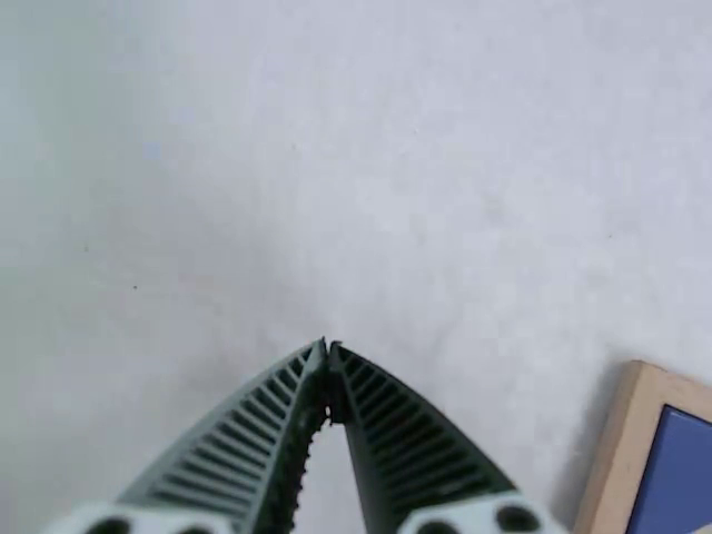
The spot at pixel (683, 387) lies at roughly 15.1 cm from the camera.
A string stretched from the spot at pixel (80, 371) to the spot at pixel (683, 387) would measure 18.0 cm.
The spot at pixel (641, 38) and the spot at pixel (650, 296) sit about 8.1 cm from each other.
